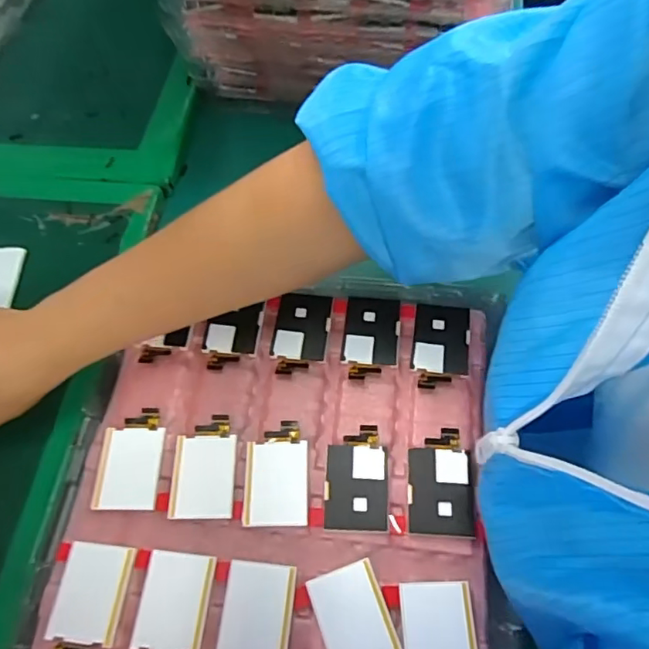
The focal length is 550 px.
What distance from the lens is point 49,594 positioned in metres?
0.29

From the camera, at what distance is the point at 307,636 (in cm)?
27.6

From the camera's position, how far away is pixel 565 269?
0.23m

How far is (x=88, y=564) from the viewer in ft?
0.96

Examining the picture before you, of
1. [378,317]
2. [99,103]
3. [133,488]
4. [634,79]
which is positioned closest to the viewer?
[634,79]

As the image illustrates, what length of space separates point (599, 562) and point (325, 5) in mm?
387

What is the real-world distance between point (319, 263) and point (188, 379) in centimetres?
11.0

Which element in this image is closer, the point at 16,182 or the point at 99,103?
the point at 16,182

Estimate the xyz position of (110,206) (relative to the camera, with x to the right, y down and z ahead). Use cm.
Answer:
(-16.5, -9.1, 42.6)

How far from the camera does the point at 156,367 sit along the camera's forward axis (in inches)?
13.60

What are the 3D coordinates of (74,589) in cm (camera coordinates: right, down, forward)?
(-13.0, 13.8, 28.7)

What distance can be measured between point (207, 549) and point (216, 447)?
0.181ft

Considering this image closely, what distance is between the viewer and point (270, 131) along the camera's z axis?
484mm

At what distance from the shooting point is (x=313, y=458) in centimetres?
31.9

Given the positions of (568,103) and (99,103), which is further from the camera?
(99,103)

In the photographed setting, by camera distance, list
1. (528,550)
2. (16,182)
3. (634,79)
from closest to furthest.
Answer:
(634,79)
(528,550)
(16,182)

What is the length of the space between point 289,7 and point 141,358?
10.84 inches

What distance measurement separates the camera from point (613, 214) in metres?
0.21

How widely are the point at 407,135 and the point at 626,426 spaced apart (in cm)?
15.8

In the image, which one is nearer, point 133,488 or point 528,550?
point 528,550

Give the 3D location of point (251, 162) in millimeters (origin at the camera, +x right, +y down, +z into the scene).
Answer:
(-63, -140, 479)

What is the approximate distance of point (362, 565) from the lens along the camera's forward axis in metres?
0.29

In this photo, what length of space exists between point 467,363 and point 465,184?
12.4 centimetres
